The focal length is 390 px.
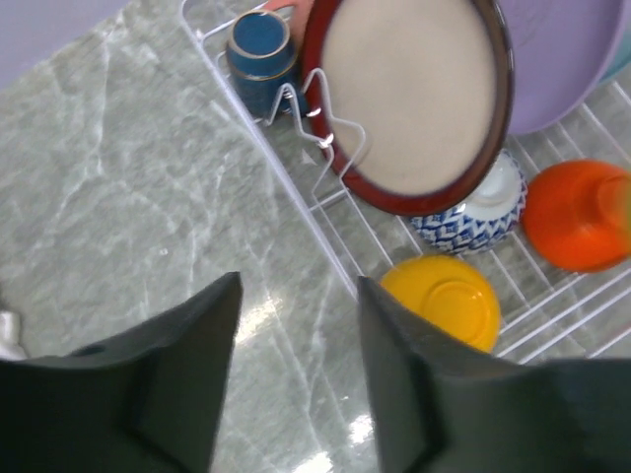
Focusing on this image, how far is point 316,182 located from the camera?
0.407 metres

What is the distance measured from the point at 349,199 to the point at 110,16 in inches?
14.07

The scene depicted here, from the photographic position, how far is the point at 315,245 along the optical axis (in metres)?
0.395

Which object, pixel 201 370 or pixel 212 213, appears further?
pixel 212 213

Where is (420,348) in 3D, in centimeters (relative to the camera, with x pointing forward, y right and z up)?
(9.1, 2.5, -2.6)

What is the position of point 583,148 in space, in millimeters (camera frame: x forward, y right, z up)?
(411, 290, 98)

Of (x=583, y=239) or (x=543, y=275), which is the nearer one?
(x=583, y=239)

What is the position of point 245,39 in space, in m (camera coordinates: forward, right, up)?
(0.319, -0.058, 0.166)

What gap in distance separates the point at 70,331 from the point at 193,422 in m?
0.348

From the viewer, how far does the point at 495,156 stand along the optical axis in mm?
255

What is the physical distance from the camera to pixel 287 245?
1.295 feet

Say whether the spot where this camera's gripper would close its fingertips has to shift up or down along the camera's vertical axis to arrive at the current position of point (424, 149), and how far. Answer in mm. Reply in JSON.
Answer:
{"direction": "up", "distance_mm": 89}

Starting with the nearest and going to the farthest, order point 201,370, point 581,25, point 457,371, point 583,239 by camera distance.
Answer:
point 457,371, point 201,370, point 581,25, point 583,239

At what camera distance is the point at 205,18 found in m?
0.448

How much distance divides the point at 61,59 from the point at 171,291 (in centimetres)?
30.2

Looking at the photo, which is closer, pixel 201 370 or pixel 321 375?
pixel 201 370

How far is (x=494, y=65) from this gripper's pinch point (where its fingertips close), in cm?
19.3

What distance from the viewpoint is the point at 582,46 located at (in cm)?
28.1

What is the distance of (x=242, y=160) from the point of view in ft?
1.355

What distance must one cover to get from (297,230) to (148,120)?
0.679ft

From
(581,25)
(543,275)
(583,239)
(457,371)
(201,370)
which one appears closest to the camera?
(457,371)

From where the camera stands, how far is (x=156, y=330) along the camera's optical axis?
0.089 meters

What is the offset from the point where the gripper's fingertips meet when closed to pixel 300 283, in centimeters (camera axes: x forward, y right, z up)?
(23.8, -0.8, -2.7)

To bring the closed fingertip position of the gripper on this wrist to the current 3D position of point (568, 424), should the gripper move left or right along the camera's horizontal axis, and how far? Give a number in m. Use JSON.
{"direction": "right", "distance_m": 0.034}

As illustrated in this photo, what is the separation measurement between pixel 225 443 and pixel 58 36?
1.566 feet

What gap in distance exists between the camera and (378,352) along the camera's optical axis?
12.5 centimetres

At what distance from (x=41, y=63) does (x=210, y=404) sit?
1.627 ft
